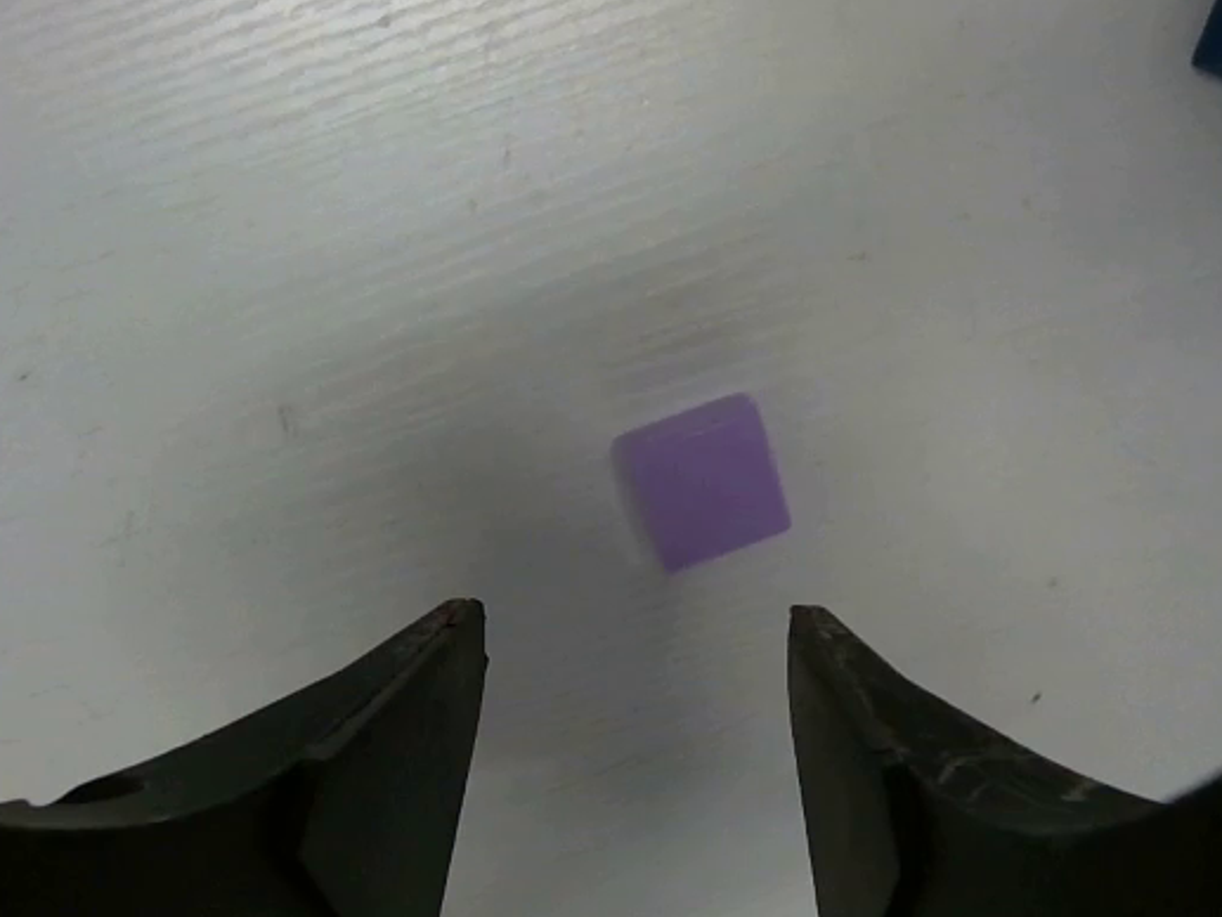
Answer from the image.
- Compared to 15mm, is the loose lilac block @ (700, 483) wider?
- yes
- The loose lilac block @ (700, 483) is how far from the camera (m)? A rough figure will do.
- 0.20m
